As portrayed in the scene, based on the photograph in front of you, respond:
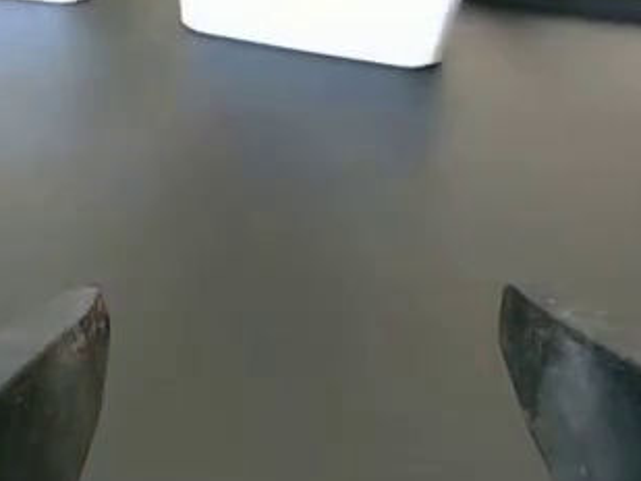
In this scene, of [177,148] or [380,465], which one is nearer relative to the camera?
[380,465]

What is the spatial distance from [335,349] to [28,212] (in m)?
0.146

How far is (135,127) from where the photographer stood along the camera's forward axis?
1.157 feet

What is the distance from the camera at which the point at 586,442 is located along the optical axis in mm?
91

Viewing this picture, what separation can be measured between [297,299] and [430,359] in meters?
0.053

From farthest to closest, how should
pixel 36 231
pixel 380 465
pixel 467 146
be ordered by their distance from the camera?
1. pixel 467 146
2. pixel 36 231
3. pixel 380 465

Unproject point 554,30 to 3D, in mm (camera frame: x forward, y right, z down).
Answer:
(547, 185, -169)

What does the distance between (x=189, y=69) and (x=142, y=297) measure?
0.699ft

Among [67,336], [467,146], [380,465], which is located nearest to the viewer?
[67,336]

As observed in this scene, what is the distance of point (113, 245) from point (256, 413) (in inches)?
3.90

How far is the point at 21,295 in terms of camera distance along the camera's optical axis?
0.242 metres

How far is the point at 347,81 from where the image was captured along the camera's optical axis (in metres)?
0.428

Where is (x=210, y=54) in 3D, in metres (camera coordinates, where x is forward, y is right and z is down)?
(0.438, -0.074, -0.124)

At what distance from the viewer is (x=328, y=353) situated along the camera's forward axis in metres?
0.242

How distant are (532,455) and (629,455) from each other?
0.149 meters

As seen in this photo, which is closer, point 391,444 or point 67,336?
point 67,336

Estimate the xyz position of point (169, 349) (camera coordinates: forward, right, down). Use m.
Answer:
(0.232, -0.053, 0.038)

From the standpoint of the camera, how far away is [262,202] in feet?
1.021

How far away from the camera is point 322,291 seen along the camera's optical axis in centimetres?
26.9

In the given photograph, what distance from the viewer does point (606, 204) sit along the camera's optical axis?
0.348m

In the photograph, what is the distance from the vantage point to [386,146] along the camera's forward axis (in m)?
0.370
